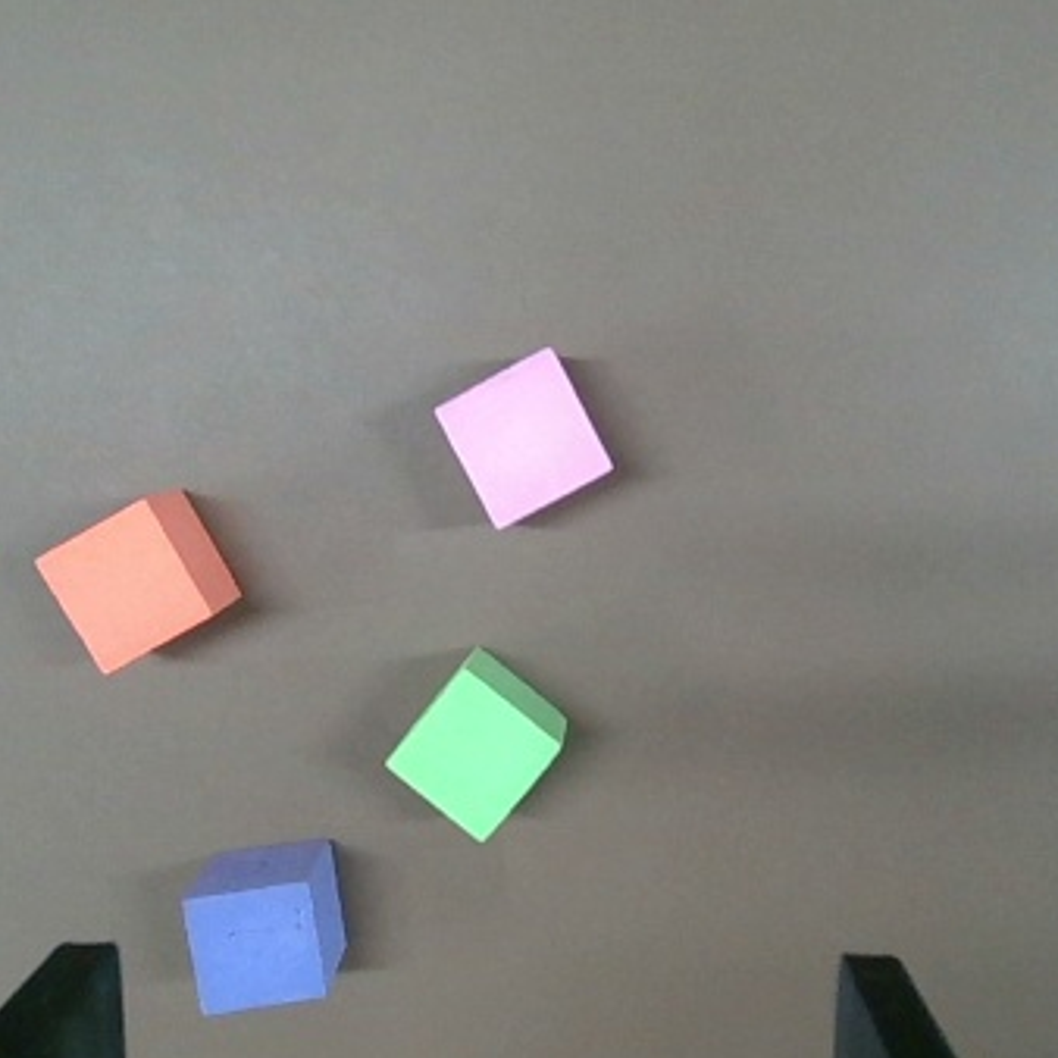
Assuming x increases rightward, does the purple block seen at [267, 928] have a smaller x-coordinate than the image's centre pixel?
Yes

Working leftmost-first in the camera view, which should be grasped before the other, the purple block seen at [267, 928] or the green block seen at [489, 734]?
The purple block

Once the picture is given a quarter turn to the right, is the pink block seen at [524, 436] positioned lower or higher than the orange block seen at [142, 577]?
Lower

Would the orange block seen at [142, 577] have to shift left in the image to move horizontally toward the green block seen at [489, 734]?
No

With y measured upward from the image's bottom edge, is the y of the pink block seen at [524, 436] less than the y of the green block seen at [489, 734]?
No

